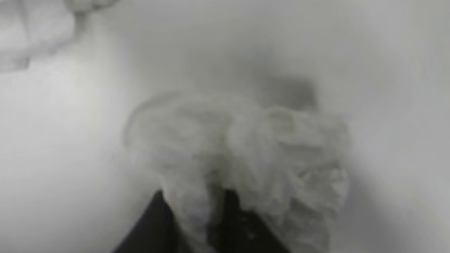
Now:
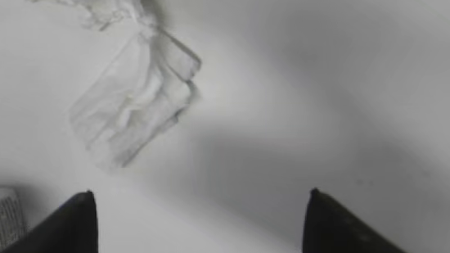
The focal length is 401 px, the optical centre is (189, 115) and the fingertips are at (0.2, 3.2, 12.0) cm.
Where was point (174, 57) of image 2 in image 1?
out of view
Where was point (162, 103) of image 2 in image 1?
[9, 26]
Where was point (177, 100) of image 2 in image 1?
[42, 37]
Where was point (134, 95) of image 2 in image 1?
out of view
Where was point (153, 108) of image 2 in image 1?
out of view
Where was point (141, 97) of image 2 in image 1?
out of view
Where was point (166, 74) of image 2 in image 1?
out of view
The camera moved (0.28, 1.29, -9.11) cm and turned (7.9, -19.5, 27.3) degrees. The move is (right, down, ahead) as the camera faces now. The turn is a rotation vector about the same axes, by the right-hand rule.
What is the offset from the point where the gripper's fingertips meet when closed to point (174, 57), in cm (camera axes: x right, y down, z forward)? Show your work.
Same point in image 1: out of view, so can't triangulate
Depth: about 20.2 cm
Right of the camera = (x - centre x) * depth / focal length = (174 - 189) * 20.2 / 401 = -0.8 cm
Down from the camera = (y - centre y) * depth / focal length = (57 - 115) * 20.2 / 401 = -2.9 cm
Offset = (right, down, depth) - fingertips = (-0.8, -2.9, 20.2) - (0.2, 3.2, 12.0) = (-1.0, -6.1, 8.2) cm
Between the fingers? no
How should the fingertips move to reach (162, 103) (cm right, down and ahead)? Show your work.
Same point in image 1: (9, 26)
Lens distortion: small
Corrected for the turn = (9, 26) rotated by (-7.9, 19.5, -27.3) degrees = (147, 139)
Parallax in y = 139 - 103 = 36 px
Pixels from centre = 139 - 115 = 24 px
Depth = (focal length * move down - pixels from centre * move ahead) / parallax = (401 * 1.29 - 24 * (-9.11)) / 36 = (517.29 - (-218.64)) / 36 = 735.93 / 36 = 20.4 cm
Right of the camera = (x - centre x) * depth / focal length = (162 - 189) * 20.4 / 401 = -1.4 cm
Down from the camera = (y - centre y) * depth / focal length = (103 - 115) * 20.4 / 401 = -0.6 cm
Offset = (right, down, depth) - fingertips = (-1.4, -0.6, 20.4) - (0.2, 3.2, 12.0) = (-1.6, -3.8, 8.4) cm
Between the fingers? no
